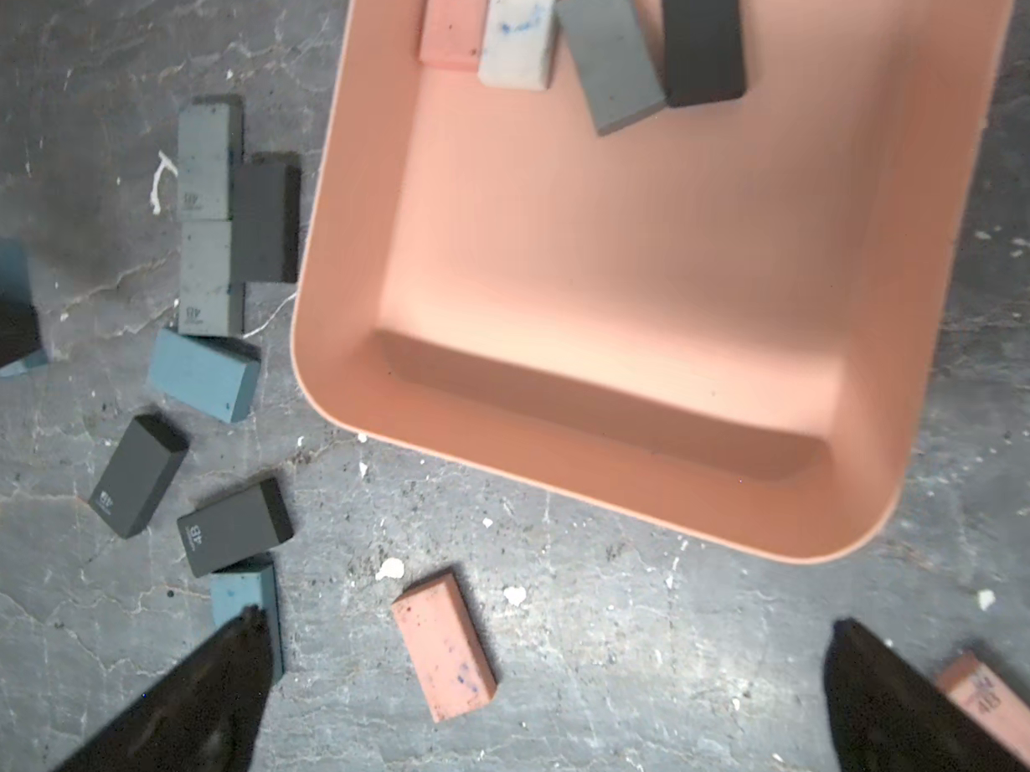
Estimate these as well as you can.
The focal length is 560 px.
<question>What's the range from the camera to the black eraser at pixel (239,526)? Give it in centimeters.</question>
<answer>Looks like 23.0 centimeters.</answer>
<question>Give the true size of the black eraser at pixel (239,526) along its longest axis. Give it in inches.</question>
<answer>I'd say 1.8 inches.</answer>
